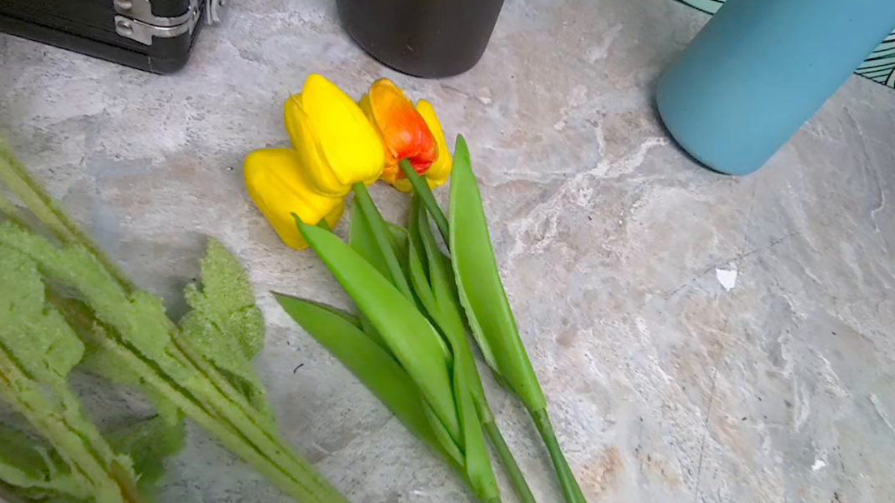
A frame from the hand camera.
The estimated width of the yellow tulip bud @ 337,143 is 3 centimetres.
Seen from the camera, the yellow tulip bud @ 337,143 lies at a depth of 23 centimetres.
